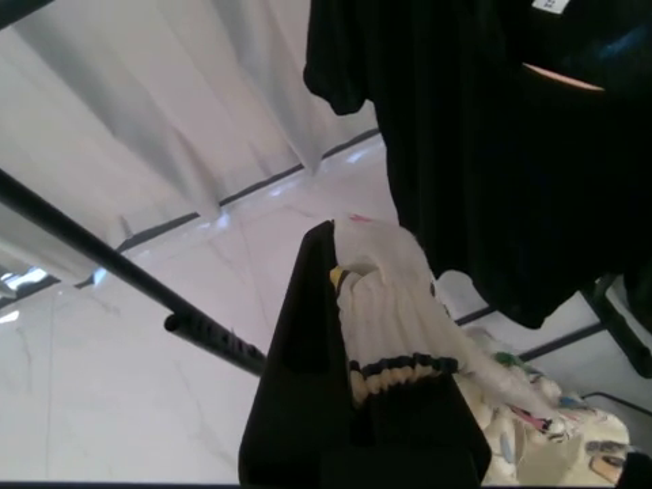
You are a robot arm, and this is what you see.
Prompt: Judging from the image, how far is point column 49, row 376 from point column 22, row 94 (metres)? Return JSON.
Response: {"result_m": 0.96}

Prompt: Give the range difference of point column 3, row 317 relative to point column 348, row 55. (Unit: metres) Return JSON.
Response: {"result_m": 1.21}

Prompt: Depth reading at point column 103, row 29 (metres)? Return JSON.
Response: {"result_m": 1.00}

